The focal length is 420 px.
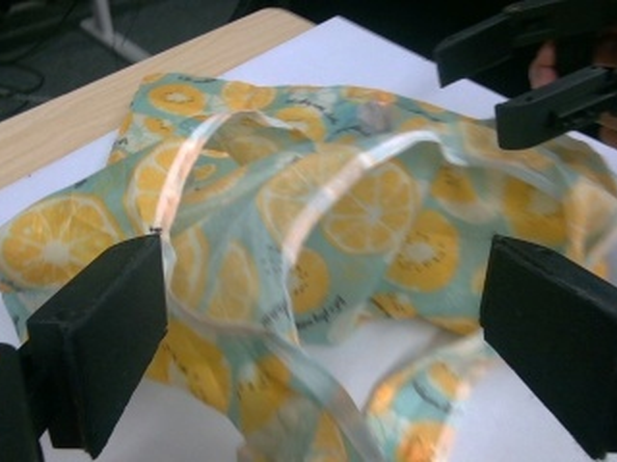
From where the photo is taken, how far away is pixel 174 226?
0.171m

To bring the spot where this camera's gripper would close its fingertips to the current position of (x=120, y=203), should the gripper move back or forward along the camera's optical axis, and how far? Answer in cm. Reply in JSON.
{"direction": "forward", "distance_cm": 5.8}

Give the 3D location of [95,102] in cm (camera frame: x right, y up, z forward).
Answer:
(-19.7, 11.9, 37.5)

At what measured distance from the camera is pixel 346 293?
0.228m

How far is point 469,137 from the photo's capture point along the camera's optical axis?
0.665 ft

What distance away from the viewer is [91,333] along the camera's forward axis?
0.208 feet

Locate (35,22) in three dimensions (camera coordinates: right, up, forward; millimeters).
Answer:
(-1197, 919, 1759)

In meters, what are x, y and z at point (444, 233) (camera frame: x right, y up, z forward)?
(0.074, -0.002, 0.233)

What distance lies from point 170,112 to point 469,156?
244 mm

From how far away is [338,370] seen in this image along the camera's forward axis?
0.784 ft

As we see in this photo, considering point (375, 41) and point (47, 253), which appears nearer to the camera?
point (47, 253)

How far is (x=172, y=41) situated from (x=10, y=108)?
693 mm

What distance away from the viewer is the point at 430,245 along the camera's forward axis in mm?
236

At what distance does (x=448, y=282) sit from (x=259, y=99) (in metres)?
0.229

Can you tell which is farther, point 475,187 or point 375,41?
point 375,41

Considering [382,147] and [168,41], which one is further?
[168,41]

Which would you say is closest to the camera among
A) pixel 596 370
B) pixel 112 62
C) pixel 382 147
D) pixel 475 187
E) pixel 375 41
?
pixel 596 370

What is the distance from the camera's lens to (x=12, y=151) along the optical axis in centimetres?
32.6

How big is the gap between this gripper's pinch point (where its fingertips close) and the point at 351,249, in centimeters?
10.7

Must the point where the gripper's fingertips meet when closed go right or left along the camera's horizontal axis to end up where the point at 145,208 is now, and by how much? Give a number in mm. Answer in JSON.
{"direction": "left", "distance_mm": 70}

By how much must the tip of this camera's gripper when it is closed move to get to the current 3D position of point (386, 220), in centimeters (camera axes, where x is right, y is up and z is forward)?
(3.6, 1.3, 10.2)

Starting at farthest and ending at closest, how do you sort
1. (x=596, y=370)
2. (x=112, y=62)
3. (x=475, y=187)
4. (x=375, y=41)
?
(x=112, y=62)
(x=375, y=41)
(x=475, y=187)
(x=596, y=370)

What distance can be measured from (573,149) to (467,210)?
0.057m

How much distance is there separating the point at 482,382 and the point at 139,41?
1907mm

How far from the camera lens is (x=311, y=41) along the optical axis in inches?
18.28

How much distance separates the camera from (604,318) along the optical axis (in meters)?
0.066
